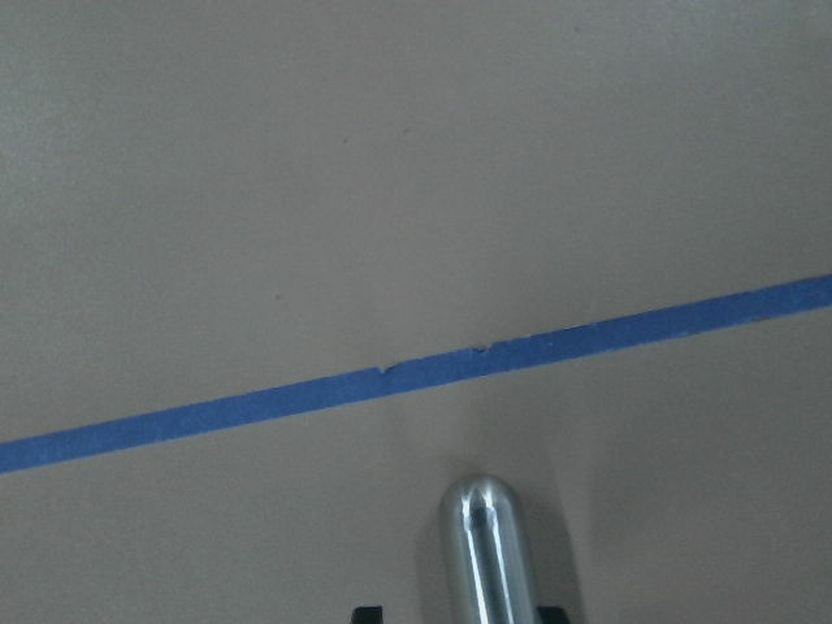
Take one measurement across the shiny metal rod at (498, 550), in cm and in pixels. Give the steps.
Real size: about 2.4 cm
Edges: (446, 560), (527, 546)
Apparent size = sqrt((527 - 446)^2 + (560 - 546)^2) = 82 px
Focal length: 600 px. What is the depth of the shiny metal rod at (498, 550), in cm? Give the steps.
Distance from the camera = focal length * real size / apparent size = 600 * 2.4 / 82 = 17.6 cm
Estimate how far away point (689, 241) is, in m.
0.19
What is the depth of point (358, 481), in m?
0.19
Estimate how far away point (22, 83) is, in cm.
21.2
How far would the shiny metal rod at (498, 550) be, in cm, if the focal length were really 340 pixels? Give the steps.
Distance from the camera = focal length * real size / apparent size = 340 * 2.4 / 82 = 10.0 cm
